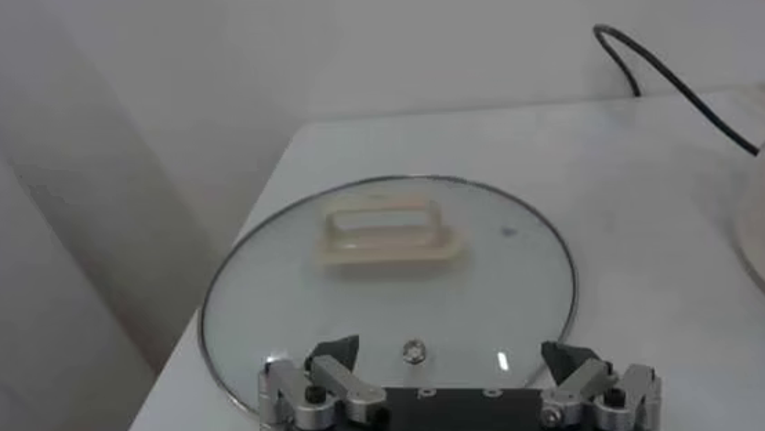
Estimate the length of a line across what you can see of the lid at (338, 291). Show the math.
Actual span ≈ 27.7 cm
Endpoints: (204, 304), (573, 271)
Span in pixels = sqrt((573 - 204)^2 + (304 - 271)^2) = 370 px
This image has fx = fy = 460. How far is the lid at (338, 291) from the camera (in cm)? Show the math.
Depth = focal length * actual span / span in pixels = 460 * 27.7 / 370 = 34.4 cm
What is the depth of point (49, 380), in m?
0.512
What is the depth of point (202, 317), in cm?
33.0
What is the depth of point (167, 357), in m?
0.903
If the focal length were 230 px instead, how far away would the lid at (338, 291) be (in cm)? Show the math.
Depth = focal length * actual span / span in pixels = 230 * 27.7 / 370 = 17.2 cm
